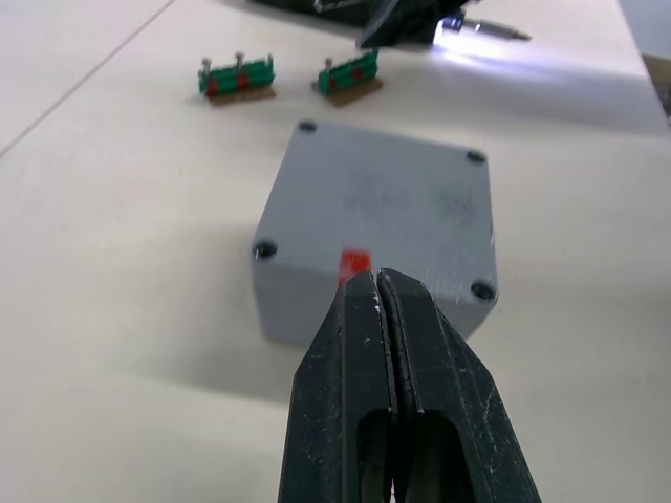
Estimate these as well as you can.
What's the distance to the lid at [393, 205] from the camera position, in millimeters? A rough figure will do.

144 mm

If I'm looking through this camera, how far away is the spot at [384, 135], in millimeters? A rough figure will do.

164 mm

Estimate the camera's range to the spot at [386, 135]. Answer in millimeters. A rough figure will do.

163 mm

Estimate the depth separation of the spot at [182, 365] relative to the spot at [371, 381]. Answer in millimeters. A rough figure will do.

95 mm

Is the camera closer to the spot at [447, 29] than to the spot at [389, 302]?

no

